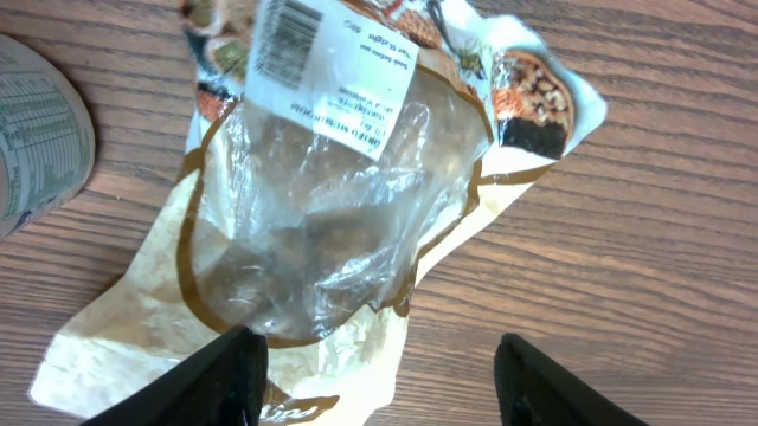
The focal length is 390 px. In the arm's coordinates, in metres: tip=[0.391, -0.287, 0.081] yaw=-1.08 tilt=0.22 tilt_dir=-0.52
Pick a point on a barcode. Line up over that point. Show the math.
Barcode: pixel (287, 37)
Where the gripper would land: (352, 259)
Offset right in the picture: about -0.019 m
Offset up in the picture: about 0.075 m
Picture right, in the arm's axes = (cos(yaw), sin(yaw)) = (cos(-1.08), sin(-1.08)) = (0.471, -0.882)
Picture up, in the arm's axes = (-sin(yaw), cos(yaw)) = (0.882, 0.471)
Move = offset right * picture right + offset up * picture up = -0.019 * (0.471, -0.882) + 0.075 * (0.882, 0.471) = (0.057, 0.052) m
Goal = tip + move = (0.391, -0.287) + (0.057, 0.052) = (0.448, -0.235) m
Distance to move = sqrt(0.057^2 + 0.052^2) = 0.077 m
Lined up to begin with (within 0.02 m)? 0.077 >= 0.02, so no
